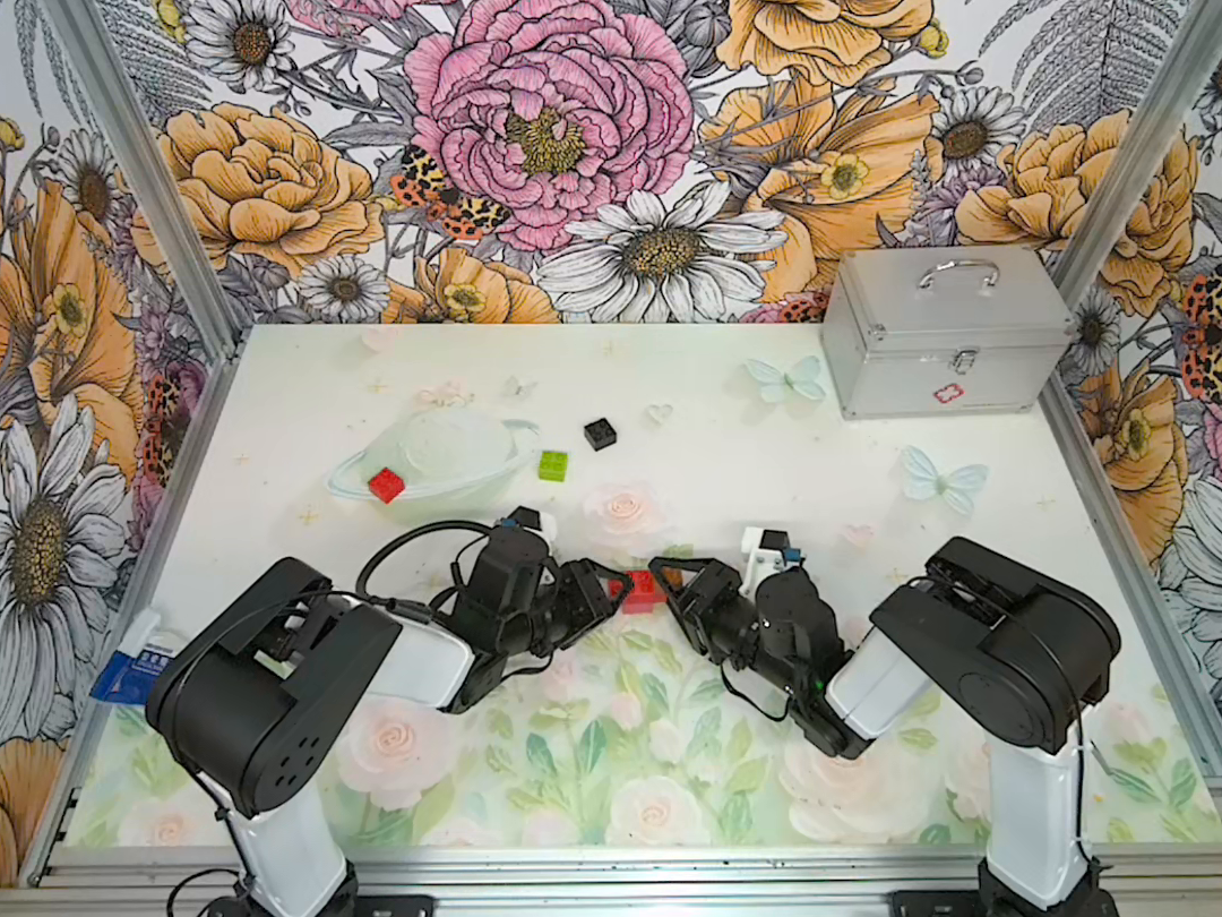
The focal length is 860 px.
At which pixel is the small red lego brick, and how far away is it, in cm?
(386, 483), 106.6 cm
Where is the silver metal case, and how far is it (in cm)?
(944, 331), 105.3 cm
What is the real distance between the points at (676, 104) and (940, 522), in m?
0.591
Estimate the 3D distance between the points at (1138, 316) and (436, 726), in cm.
96.6
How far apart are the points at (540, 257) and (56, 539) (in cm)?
65.7
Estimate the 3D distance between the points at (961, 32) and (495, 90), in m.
0.522
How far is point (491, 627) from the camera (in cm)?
75.9
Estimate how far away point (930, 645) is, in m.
0.555
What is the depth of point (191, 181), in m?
1.080
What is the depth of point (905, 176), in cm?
108.0
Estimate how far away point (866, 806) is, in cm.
83.2
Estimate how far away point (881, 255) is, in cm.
117.1
